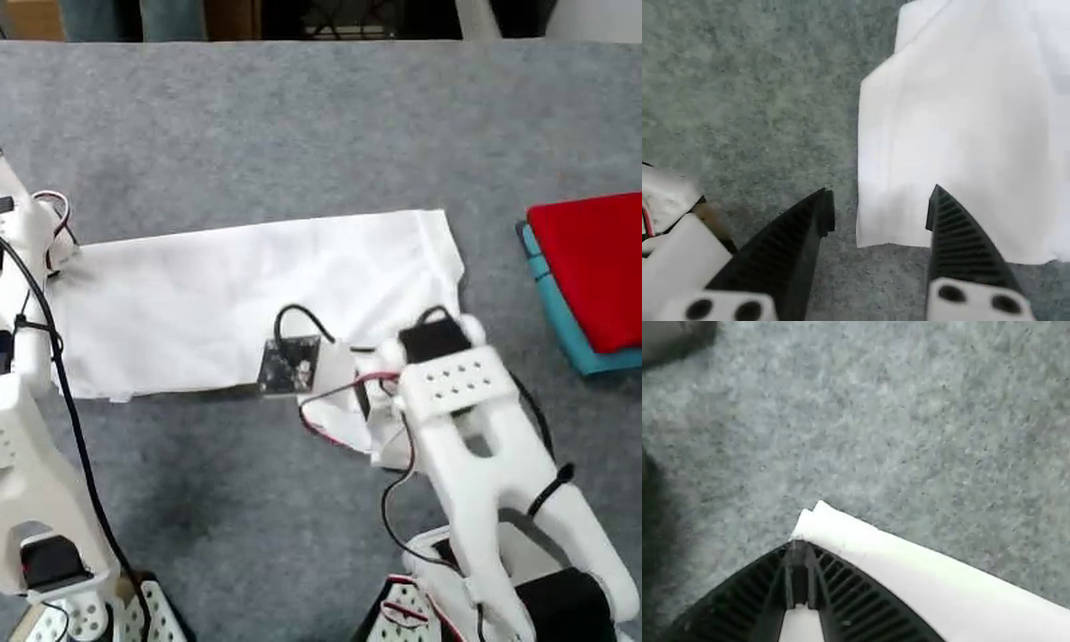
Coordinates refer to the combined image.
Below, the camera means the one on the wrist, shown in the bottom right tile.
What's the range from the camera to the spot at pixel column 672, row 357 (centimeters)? 11.1 cm
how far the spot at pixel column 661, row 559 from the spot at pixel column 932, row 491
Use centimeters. 8.1 cm
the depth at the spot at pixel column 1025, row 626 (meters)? 0.135 m
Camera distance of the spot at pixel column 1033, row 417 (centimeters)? 13.0 cm
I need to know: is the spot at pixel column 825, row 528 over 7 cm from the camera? yes
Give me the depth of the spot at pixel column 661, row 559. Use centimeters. 11.8 cm
